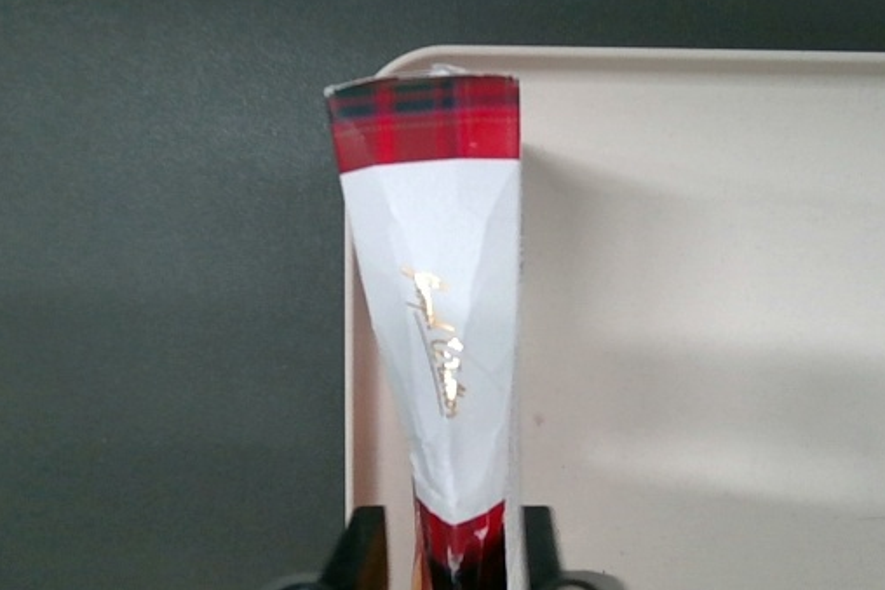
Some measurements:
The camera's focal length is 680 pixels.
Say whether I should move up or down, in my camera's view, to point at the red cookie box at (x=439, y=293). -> Up
